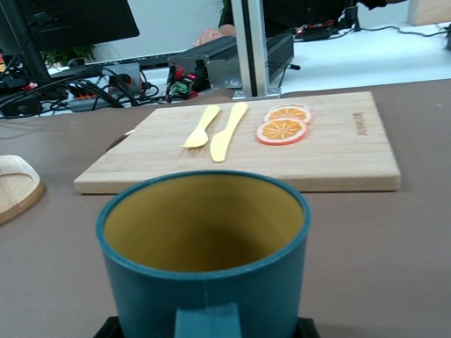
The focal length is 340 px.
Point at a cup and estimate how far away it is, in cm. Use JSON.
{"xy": [203, 248], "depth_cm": 15.7}
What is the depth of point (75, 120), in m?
0.640
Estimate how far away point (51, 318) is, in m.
0.231
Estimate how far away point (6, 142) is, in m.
0.595
